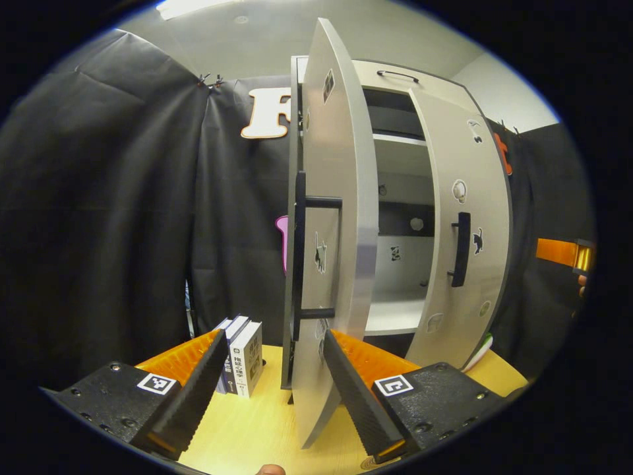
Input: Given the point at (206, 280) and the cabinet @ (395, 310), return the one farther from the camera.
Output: the point at (206, 280)
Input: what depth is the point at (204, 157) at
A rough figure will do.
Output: 0.72 meters
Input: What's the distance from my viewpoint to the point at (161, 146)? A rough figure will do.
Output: 0.49 meters
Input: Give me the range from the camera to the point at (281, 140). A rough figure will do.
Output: 0.71 meters
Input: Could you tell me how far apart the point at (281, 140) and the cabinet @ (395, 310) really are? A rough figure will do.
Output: 0.73 meters
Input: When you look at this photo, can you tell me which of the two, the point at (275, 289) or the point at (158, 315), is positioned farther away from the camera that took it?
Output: the point at (275, 289)
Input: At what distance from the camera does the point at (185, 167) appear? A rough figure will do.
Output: 0.65 meters
